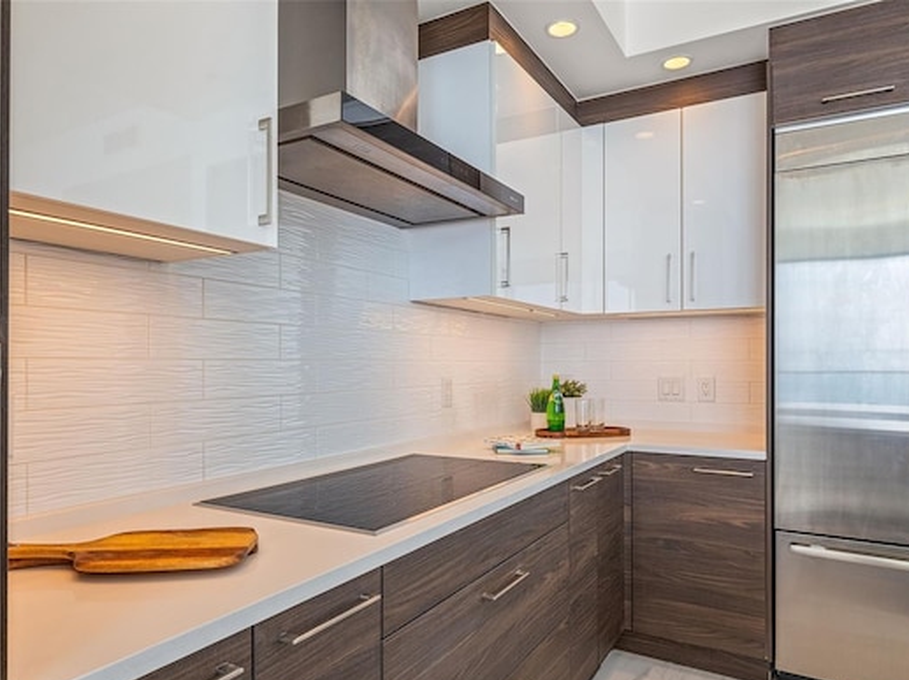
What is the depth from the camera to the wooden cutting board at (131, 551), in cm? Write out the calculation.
Edges: (8, 557), (258, 548)
True size across the view ~ 39.7 cm
Size in pixels = sqrt((258 - 8)**2 + (557 - 548)**2) = 250 px
Focal length ~ 640 px
Distance from the camera = focal length * true size / size in pixels = 640 * 39.7 / 250 = 101.6 cm
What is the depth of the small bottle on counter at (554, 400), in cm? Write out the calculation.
Edges: (555, 374), (555, 432)
True size across the view ~ 25.2 cm
Size in pixels = 432 - 374 = 58 px
Distance from the camera = focal length * true size / size in pixels = 640 * 25.2 / 58 = 278.1 cm
